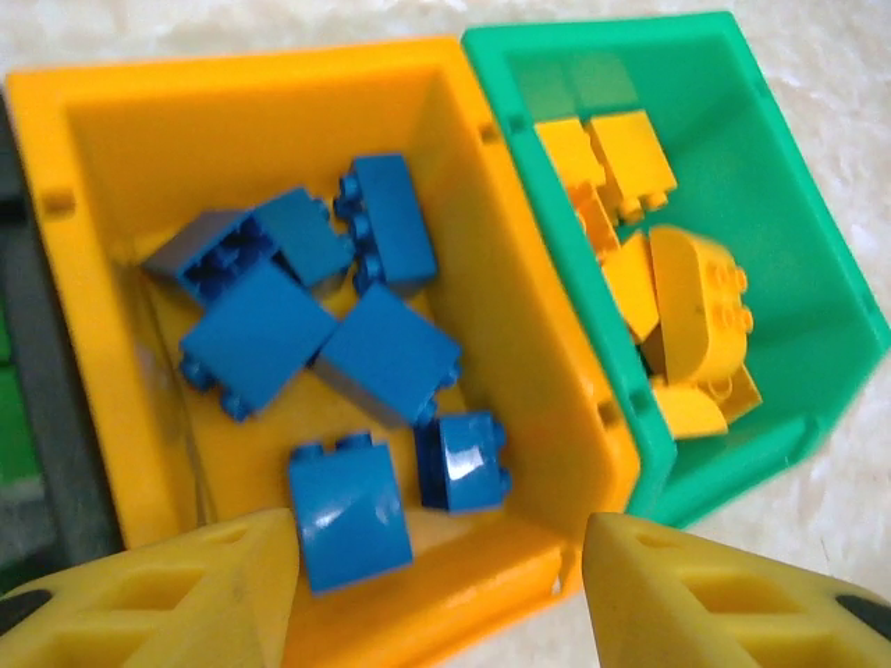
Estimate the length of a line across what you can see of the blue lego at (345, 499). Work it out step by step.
True span ≈ 3.9 cm
Edge pixels: (335, 449), (362, 578)
Span in the image = √((362 − 335)² + (578 − 449)²) = 132 px
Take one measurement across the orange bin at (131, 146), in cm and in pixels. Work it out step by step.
True span ≈ 11.9 cm
Edge pixels: (89, 403), (556, 276)
Span in the image = √((556 − 89)² + (403 − 276)²) = 484 px
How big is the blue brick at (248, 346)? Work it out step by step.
True span ≈ 4.5 cm
Edge pixels: (208, 389), (303, 289)
Span in the image = √((303 − 208)² + (389 − 289)²) = 138 px
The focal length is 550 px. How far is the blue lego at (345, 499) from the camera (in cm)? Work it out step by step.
Distance = focal length × true span ÷ span in the image = 550 × 3.9 ÷ 132 = 16.2 cm
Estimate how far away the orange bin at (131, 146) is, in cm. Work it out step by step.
Distance = focal length × true span ÷ span in the image = 550 × 11.9 ÷ 484 = 13.5 cm
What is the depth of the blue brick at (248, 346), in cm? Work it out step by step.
Distance = focal length × true span ÷ span in the image = 550 × 4.5 ÷ 138 = 17.9 cm
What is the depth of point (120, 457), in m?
0.111
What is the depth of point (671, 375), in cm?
21.1
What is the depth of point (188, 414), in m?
0.185
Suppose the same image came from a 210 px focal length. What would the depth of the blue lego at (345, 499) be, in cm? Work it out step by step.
Distance = focal length × true span ÷ span in the image = 210 × 3.9 ÷ 132 = 6.2 cm
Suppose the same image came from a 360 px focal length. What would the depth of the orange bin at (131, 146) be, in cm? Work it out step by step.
Distance = focal length × true span ÷ span in the image = 360 × 11.9 ÷ 484 = 8.9 cm
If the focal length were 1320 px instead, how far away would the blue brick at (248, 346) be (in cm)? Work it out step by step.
Distance = focal length × true span ÷ span in the image = 1320 × 4.5 ÷ 138 = 43.0 cm
